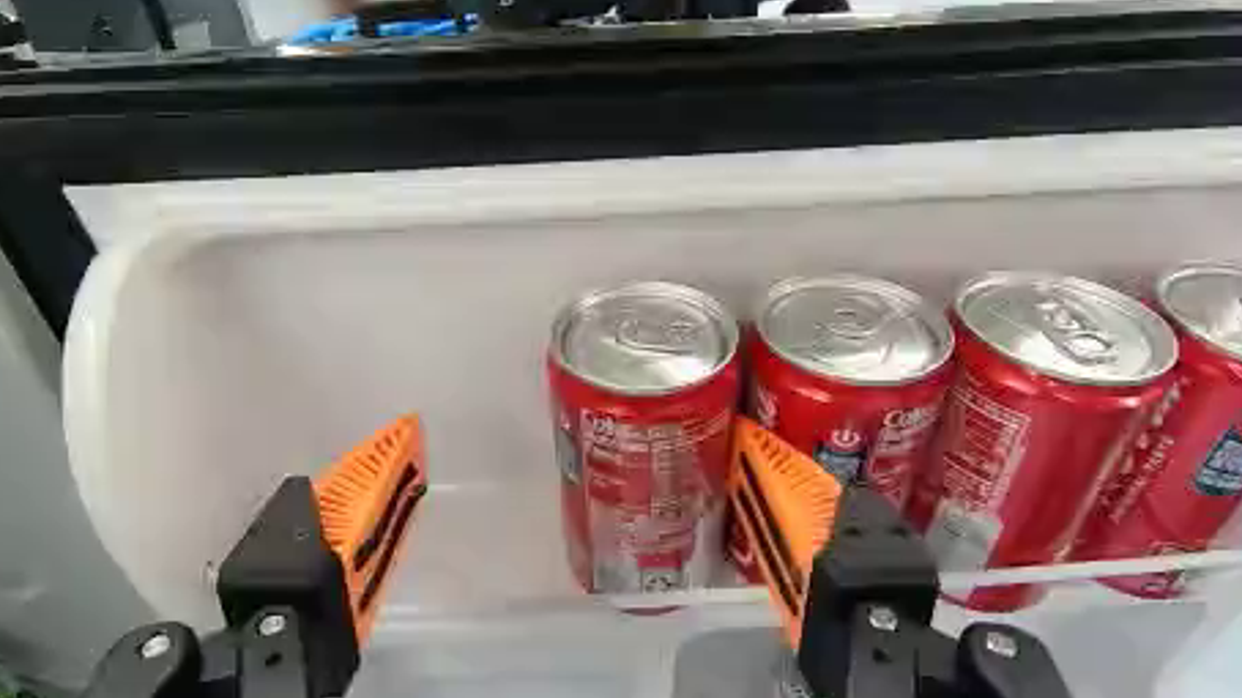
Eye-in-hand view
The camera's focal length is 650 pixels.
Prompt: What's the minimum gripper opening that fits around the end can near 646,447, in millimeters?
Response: 50 mm

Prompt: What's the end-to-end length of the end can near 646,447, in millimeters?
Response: 99 mm

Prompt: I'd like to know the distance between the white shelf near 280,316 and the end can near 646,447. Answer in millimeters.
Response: 126 mm

